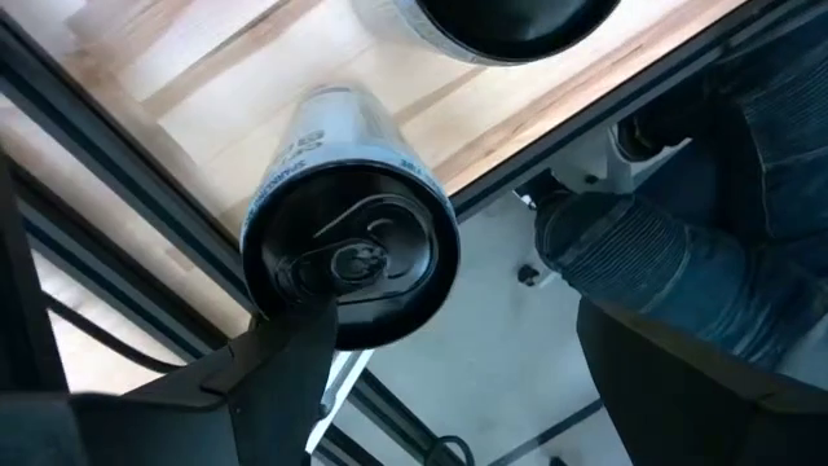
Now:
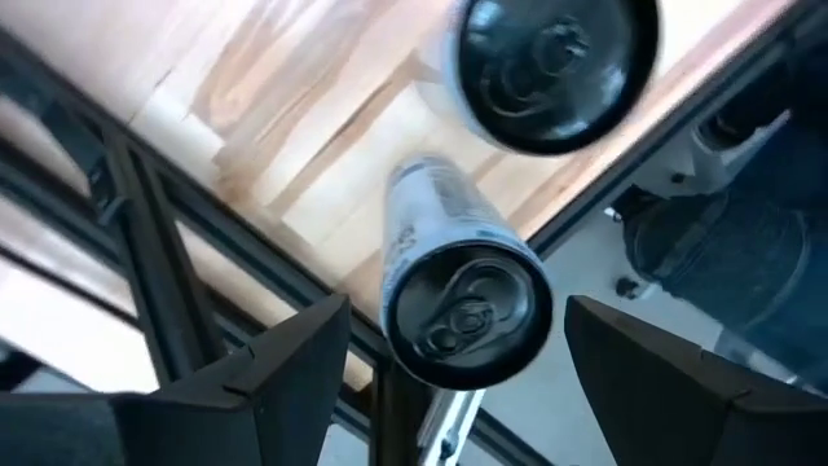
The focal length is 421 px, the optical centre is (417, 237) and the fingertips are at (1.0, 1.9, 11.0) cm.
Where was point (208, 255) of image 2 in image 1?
[46, 148]
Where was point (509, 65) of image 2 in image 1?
out of view
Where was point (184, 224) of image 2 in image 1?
[8, 98]
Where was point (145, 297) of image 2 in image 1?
out of view
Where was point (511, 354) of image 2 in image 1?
[395, 317]
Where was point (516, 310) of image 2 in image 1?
[414, 268]
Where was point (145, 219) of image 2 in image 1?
out of view
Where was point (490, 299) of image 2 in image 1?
[388, 247]
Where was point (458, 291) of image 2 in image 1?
[352, 225]
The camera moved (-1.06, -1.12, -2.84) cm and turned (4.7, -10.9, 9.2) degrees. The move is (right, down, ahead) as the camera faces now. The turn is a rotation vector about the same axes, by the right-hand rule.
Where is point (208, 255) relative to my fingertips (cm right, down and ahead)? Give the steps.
In image 1: (46, 148)
Lens distortion: small
With the camera's turn undone = (46, 148) rotated by (-4.7, 10.9, -9.2) degrees = (166, 239)
Parallax in x = 166 - 208 = -42 px
Pixels from centre = 166 - 417 = -251 px
Depth = (focal length · move right - pixels from centre · move ahead) / parallax = (421 · (-1.06) - (-251) · (-2.84)) / (-42) = (-446.26 - 712.84) / (-42) = -1159.1 / (-42) = 27.6 cm
Right of the camera = (x - centre x) · depth / focal length = (208 - 417) · 27.6 / 421 = -13.7 cm
Down from the camera = (y - centre y) · depth / focal length = (255 - 237) · 27.6 / 421 = 1.2 cm
Offset = (right, down, depth) - fingertips = (-13.7, 1.2, 27.6) - (1.0, 1.9, 11.0) = (-14.7, -0.7, 16.6) cm
Would closing now pinch that exact spot? no
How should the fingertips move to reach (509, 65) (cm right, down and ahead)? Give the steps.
In image 1: out of view, so can't triangulate
Depth ≈ 10.8 cm
Right of the camera = (x - centre x) · depth / focal length = (509 - 417) · 10.8 / 421 = 2.4 cm
Down from the camera = (y - centre y) · depth / focal length = (65 - 237) · 10.8 / 421 = -4.4 cm
Offset = (right, down, depth) - fingertips = (2.4, -4.4, 10.8) - (1.0, 1.9, 11.0) = (1.4, -6.3, -0.2) cm
Would closing now pinch that exact spot? no
